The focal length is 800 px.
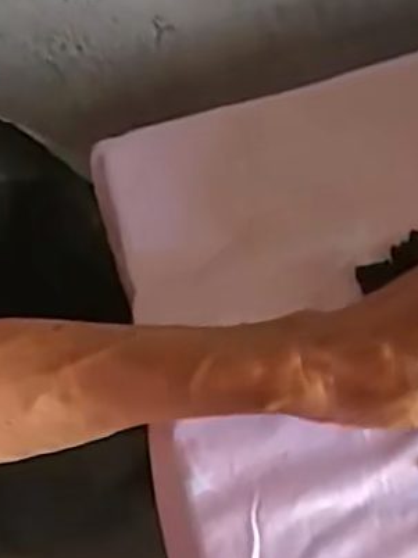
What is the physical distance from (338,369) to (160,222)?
192mm

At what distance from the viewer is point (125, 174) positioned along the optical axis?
0.50 metres

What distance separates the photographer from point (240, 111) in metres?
0.53

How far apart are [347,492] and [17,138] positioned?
366 mm

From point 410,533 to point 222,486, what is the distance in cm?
9.0

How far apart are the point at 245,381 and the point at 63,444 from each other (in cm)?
11.2

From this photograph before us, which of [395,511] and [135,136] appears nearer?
[395,511]

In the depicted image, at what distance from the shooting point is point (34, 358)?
1.188 feet

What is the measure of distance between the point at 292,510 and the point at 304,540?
1.5 centimetres

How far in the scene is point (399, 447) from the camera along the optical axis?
36.9 cm

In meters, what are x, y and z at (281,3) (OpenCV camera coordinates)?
(0.072, -0.262, 0.802)

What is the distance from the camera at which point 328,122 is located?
0.51m

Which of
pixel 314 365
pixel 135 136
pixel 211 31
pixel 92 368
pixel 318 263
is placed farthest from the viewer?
pixel 211 31

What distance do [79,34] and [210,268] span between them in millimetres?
402

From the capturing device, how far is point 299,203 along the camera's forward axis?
1.556ft

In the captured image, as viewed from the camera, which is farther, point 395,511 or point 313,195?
point 313,195

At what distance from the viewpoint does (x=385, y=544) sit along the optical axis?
0.35m

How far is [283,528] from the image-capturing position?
0.36 meters

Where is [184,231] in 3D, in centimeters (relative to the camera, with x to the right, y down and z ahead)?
(-1.3, -2.6, 47.0)

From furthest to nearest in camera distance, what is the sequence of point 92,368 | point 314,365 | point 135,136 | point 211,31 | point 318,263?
1. point 211,31
2. point 135,136
3. point 318,263
4. point 92,368
5. point 314,365

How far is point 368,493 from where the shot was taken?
36.1 centimetres

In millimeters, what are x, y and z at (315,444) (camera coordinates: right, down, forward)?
(52, 80, 379)

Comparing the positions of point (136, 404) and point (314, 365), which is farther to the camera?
point (136, 404)
